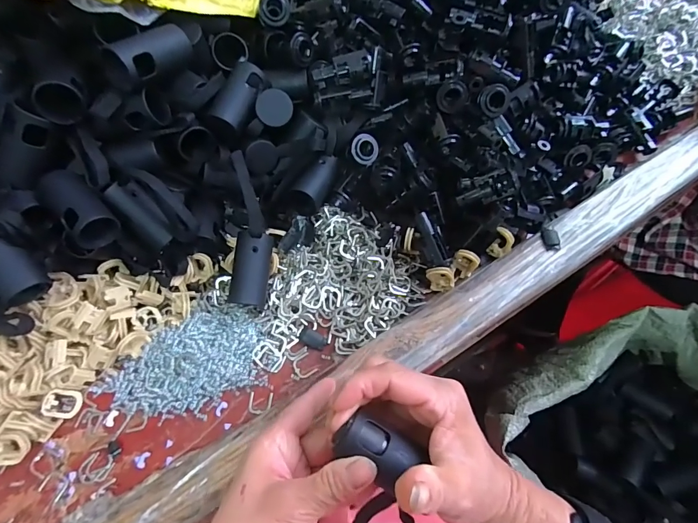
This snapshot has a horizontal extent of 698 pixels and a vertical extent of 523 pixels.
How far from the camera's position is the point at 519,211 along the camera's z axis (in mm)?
350

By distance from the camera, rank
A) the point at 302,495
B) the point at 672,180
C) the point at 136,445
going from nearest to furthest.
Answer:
1. the point at 302,495
2. the point at 136,445
3. the point at 672,180

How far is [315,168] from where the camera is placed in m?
0.35

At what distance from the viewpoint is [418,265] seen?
356 mm

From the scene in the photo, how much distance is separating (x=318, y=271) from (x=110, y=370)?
0.20 m

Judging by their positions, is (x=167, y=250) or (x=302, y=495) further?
(x=167, y=250)

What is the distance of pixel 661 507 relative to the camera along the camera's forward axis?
0.46 m

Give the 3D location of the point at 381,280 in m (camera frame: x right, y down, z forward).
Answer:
(0.029, 0.017, 0.346)

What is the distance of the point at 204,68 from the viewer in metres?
0.33

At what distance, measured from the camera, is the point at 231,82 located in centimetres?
32.3

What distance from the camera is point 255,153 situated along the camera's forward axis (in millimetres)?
332

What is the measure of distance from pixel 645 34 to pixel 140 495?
27.80 inches

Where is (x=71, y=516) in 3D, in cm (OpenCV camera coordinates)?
(-20.3, 18.7, 28.0)

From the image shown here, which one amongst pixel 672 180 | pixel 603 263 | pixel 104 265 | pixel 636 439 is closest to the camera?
pixel 104 265

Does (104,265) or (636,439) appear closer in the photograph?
(104,265)

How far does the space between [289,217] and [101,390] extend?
0.716 feet

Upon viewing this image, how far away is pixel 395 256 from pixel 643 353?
436 mm

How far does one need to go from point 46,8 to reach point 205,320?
0.26 meters

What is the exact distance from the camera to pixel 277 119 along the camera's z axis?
321 millimetres

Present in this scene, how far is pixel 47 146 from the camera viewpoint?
290 mm

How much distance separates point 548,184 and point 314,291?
9.76 inches

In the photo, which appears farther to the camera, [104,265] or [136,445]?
[104,265]

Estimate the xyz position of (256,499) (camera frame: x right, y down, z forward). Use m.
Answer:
(-0.049, 0.125, 0.201)
